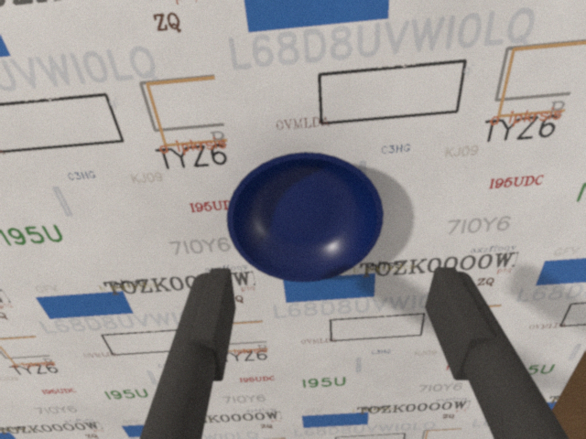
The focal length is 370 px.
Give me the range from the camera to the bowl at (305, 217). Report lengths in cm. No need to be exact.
around 20cm
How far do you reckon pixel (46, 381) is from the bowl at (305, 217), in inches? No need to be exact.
around 10in
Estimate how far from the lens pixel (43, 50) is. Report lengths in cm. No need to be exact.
around 16cm
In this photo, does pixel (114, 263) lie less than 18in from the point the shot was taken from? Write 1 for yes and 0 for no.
1
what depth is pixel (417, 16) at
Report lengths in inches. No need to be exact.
around 6in
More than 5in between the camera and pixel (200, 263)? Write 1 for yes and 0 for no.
1
